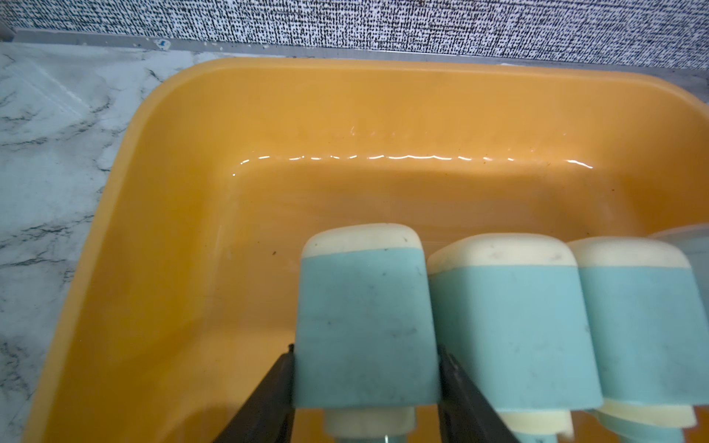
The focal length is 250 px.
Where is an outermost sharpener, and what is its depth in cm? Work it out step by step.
Position in the image: (365, 339)
Opposite edges: (295, 332), (434, 332)
Apparent size = 434 − 295 = 139 px
Actual size ≈ 4.8 cm
Depth = focal length × actual size ÷ apparent size = 250 × 4.8 ÷ 139 = 8.6 cm
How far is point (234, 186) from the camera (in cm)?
18.8
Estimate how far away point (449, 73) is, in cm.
15.4
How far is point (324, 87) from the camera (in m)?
0.157
